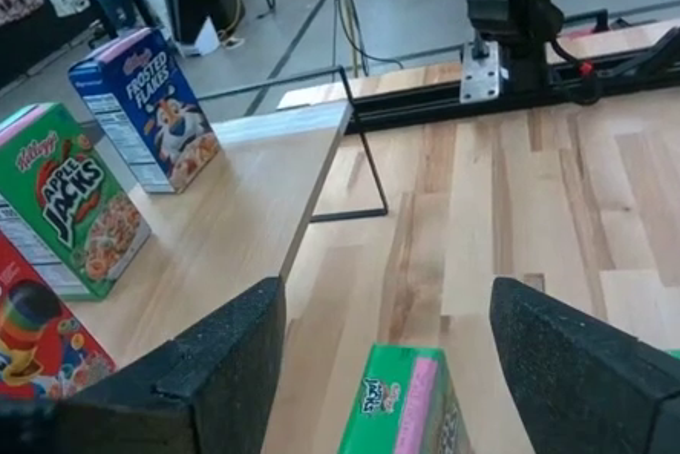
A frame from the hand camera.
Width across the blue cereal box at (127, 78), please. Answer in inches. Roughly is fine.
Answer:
3 inches wide.
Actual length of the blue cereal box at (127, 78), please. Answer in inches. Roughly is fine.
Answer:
Around 5 inches, longest side.
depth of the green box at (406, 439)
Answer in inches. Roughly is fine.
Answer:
9 inches.
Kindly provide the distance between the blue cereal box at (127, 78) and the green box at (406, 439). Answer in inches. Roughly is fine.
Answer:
~13 inches
